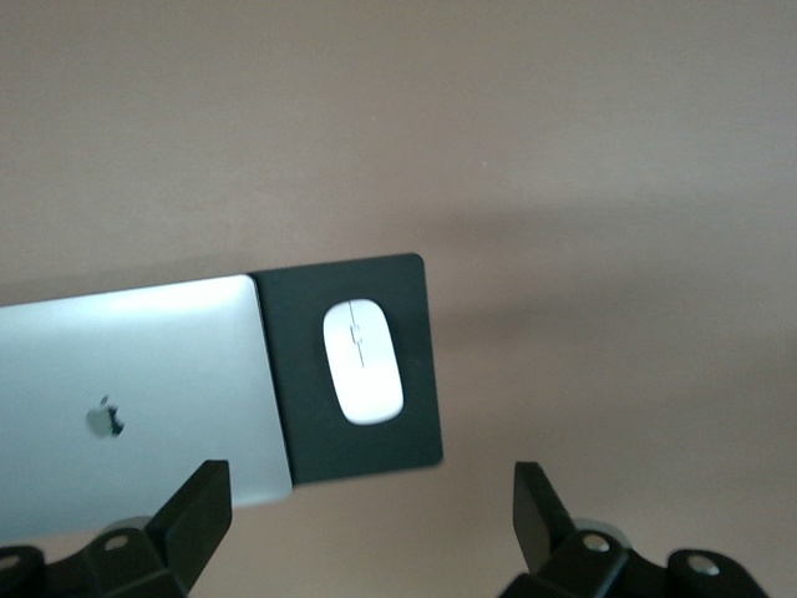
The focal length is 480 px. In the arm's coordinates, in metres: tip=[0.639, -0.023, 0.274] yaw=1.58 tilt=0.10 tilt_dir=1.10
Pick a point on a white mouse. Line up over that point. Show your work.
White mouse: at (358, 341)
Going straight down, the gripper lands at: (364, 335)
Offset right in the image ≈ -0.006 m
Offset up in the image ≈ -0.005 m
Image right, in the arm's axes = (cos(yaw), sin(yaw)) = (cos(1.58), sin(1.58)) = (-0.009, 1.000)
Image up, in the arm's axes = (-sin(yaw), cos(yaw)) = (-1.000, -0.009)
Move = offset right × image right + offset up × image up = -0.006 × (-0.009, 1.000) + (-0.005) × (-1.000, -0.009) = (0.005, -0.006) m
Goal = tip + move = (0.639, -0.023) + (0.005, -0.006) = (0.644, -0.029) m
Length of the move = √(0.005² + (-0.006)²) = 0.008 m
Lined up before moving (within 0.02 m)? 0.008 < 0.02, so yes
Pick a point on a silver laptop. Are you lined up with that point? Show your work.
Silver laptop: at (128, 386)
Going straight down, the gripper lands at: (364, 335)
Offset right in the image ≈ -0.207 m
Offset up in the image ≈ -0.038 m
Image right, in the arm's axes = (cos(yaw), sin(yaw)) = (cos(1.58), sin(1.58)) = (-0.009, 1.000)
Image up, in the arm's axes = (-sin(yaw), cos(yaw)) = (-1.000, -0.009)
Move = offset right × image right + offset up × image up = -0.207 × (-0.009, 1.000) + (-0.038) × (-1.000, -0.009) = (0.040, -0.207) m
Goal = tip + move = (0.639, -0.023) + (0.040, -0.207) = (0.679, -0.230) m
Length of the move = √(0.040² + (-0.207)²) = 0.211 m
Lined up (within 0.02 m)? 0.211 ≥ 0.02, so no
